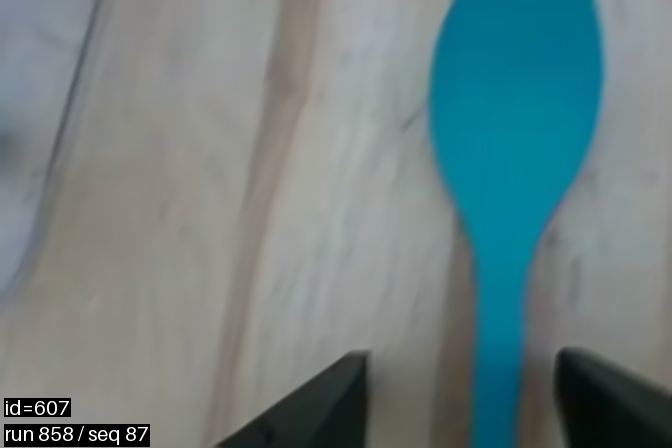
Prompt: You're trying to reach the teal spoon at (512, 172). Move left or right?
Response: right

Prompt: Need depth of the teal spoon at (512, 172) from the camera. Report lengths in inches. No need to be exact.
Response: 4

